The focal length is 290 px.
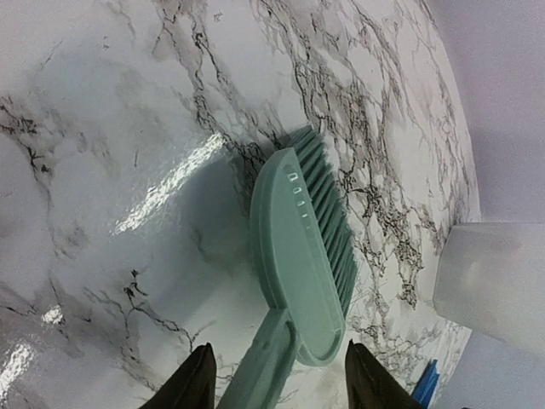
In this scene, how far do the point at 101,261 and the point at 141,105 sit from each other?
7.6 centimetres

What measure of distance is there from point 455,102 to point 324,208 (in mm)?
355

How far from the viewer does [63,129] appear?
0.10 meters

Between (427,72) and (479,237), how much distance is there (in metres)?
0.24

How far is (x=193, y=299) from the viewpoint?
0.485 feet

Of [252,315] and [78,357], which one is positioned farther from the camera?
[252,315]

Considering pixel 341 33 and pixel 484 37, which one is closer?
pixel 341 33

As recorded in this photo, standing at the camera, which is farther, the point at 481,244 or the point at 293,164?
the point at 481,244

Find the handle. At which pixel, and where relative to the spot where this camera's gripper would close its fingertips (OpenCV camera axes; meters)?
(266,362), offset (-0.005, 0.001, 0.000)

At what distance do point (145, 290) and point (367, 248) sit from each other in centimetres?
18.3

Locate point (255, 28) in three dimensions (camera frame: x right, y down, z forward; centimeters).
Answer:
(-1.4, -11.1, 15.2)

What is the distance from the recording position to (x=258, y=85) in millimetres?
159

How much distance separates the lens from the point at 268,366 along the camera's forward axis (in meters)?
0.09

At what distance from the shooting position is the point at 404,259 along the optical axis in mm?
292

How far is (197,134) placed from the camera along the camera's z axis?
5.52 inches

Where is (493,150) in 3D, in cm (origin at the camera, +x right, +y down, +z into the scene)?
(41.3, -11.4, 43.7)

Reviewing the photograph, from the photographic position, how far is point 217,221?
153 millimetres

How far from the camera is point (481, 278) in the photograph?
12.18 inches
